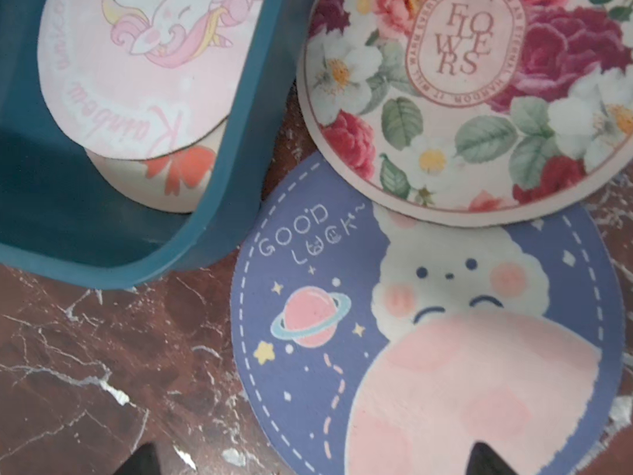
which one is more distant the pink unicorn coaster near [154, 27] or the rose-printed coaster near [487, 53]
the pink unicorn coaster
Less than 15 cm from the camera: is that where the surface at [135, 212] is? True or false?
false
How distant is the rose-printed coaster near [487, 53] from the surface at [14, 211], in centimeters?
about 28 cm
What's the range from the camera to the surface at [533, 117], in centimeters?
about 19 cm
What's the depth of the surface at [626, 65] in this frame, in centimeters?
about 18 cm
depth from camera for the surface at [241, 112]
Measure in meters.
about 0.15 m
